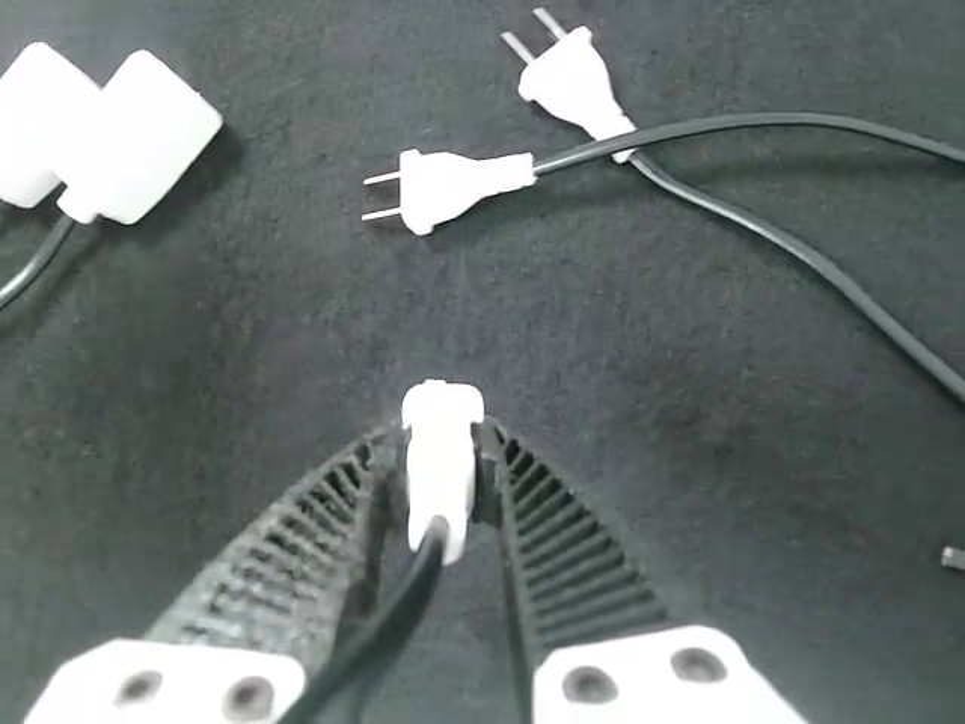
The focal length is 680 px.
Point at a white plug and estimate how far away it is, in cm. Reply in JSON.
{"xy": [441, 475], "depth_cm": 12.0}
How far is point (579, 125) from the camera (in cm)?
20.8
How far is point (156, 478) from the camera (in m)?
0.209
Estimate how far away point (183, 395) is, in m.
0.213
